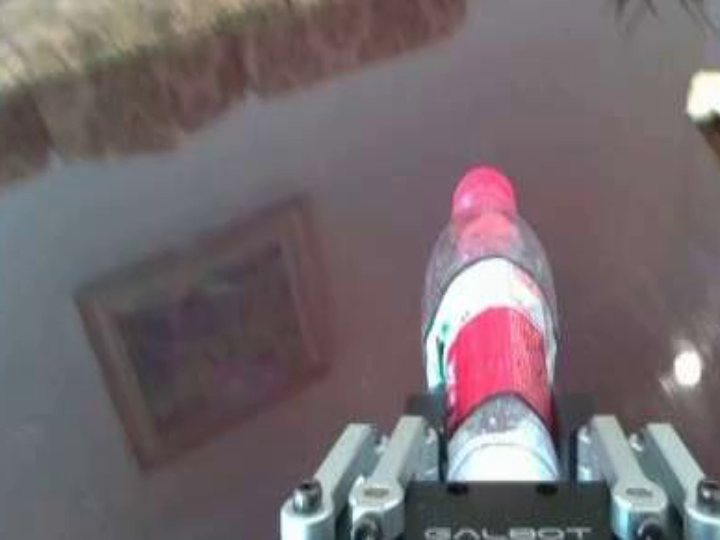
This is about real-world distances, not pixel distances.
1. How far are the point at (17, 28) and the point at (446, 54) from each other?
~0.892m
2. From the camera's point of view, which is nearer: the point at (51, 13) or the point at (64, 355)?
The point at (64, 355)
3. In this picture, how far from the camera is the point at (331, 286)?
~0.405m
